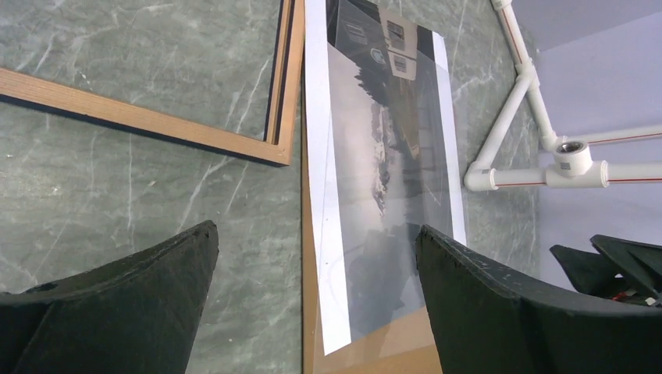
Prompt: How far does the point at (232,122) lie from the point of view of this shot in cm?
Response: 29.4 cm

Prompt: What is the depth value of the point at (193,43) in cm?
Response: 27.6 cm

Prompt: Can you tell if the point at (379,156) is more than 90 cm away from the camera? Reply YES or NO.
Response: NO

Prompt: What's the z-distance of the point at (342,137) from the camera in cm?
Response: 37.1 cm

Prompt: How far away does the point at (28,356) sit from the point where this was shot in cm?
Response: 5.8 cm

